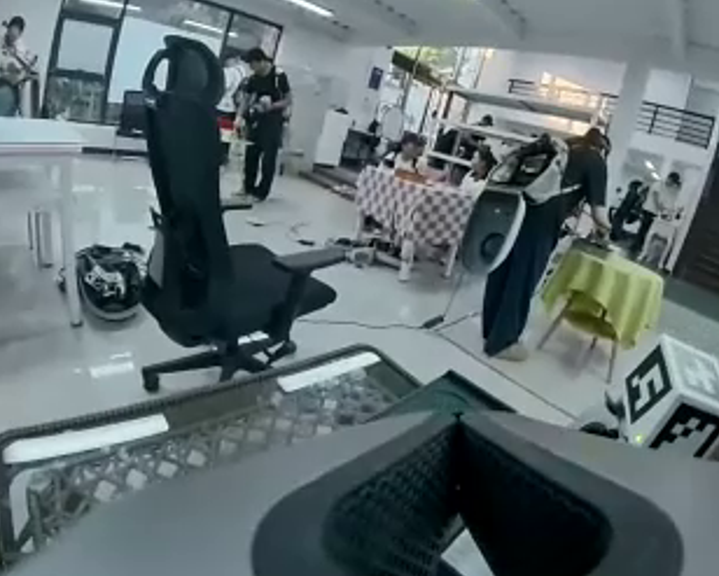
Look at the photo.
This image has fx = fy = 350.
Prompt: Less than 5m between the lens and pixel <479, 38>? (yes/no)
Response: yes

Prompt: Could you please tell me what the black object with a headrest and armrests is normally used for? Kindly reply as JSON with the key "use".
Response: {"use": "sitting on, such as while working at a desk"}

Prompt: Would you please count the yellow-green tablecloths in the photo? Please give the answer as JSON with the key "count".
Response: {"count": 1}

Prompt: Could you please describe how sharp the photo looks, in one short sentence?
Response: The photo looks rather soft and a little blurry, with fine details hard to make out.

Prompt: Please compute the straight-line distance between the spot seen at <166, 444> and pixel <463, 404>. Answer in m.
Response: 0.40m

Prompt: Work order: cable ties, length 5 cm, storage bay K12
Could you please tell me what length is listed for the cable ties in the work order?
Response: The listed length is 5 cm.

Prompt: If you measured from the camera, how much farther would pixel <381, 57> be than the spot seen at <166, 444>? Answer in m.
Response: 4.58m

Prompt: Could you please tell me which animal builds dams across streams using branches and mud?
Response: Beavers build dams across streams using branches and mud.

